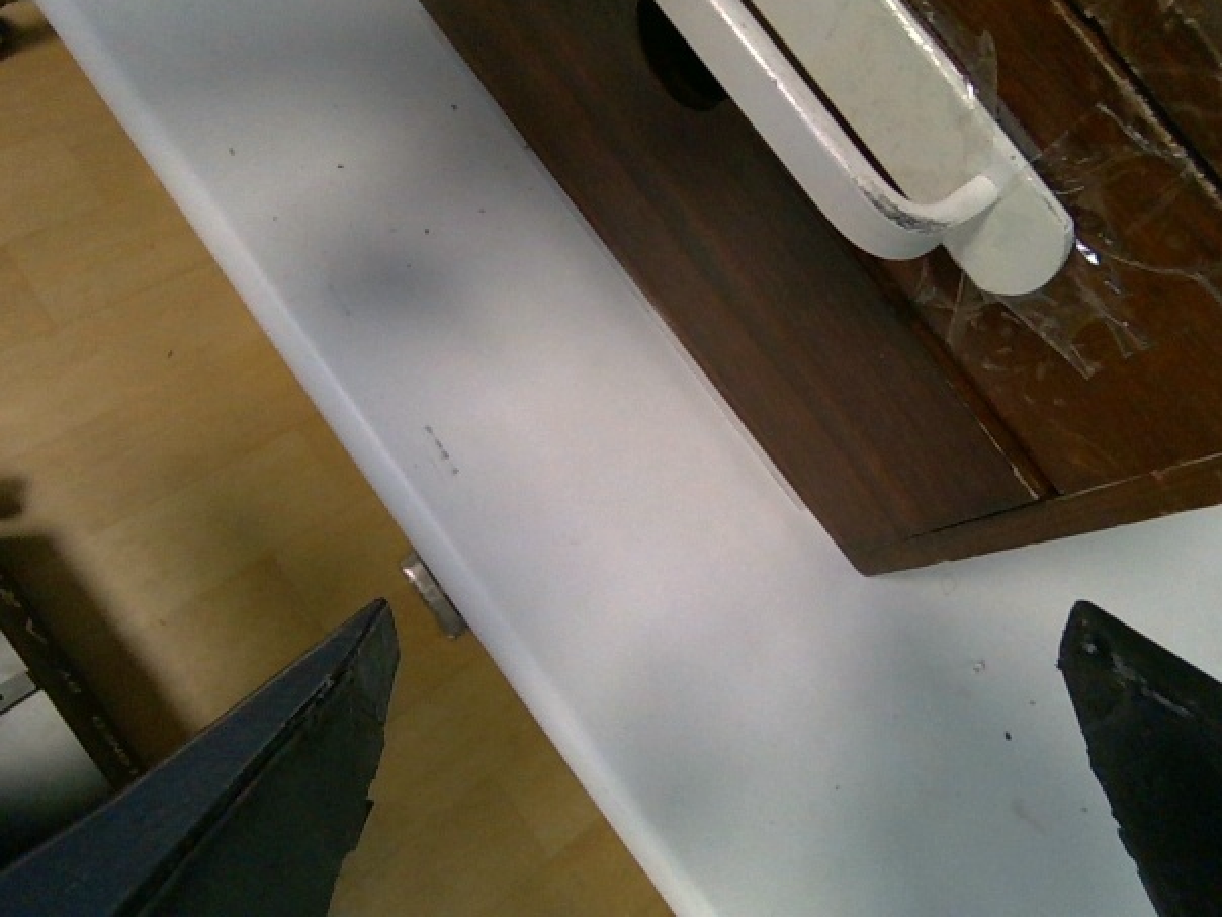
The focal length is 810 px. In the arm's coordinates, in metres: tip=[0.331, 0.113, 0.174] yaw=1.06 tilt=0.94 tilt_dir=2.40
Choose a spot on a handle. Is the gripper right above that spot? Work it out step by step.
Handle: at (905, 98)
Where the gripper would land: (492, 707)
Gap right in the image ≈ 0.056 m
Gap up in the image ≈ 0.121 m
Image right, in the arm's axes = (cos(yaw), sin(yaw)) = (cos(1.06), sin(1.06)) = (0.489, 0.872)
Image up, in the arm's axes = (-sin(yaw), cos(yaw)) = (-0.872, 0.489)
Move = gap right × image right + gap up × image up = 0.056 × (0.489, 0.872) + 0.121 × (-0.872, 0.489) = (-0.078, 0.108) m
Goal = tip + move = (0.331, 0.113) + (-0.078, 0.108) = (0.253, 0.221) m
Length of the move = √((-0.078)² + 0.108²) = 0.133 m
Lined up (within 0.02 m)? 0.133 ≥ 0.02, so no
